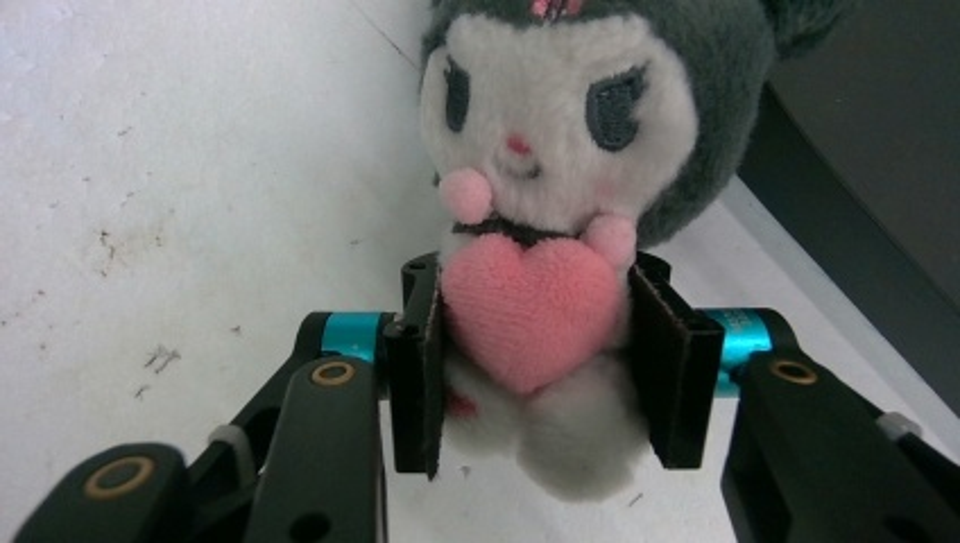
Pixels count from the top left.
Operator: if the fingers only open to 0.5 in, is the pink heart narrow enough for them?
Robot: no
Operator: quick one: in the image, would the plush doll go down or up to get to the pink heart?
Robot: down
